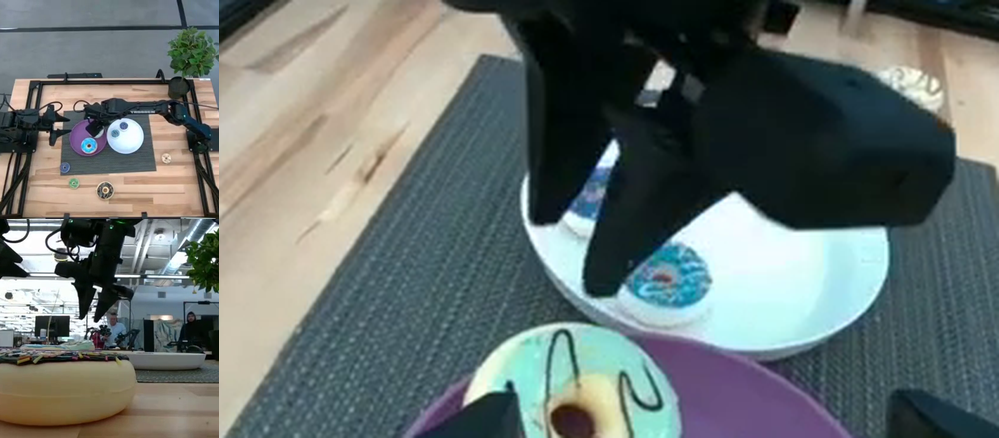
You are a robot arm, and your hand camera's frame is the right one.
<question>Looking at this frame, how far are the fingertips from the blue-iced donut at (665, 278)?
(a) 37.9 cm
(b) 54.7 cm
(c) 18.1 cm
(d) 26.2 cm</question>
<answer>d</answer>
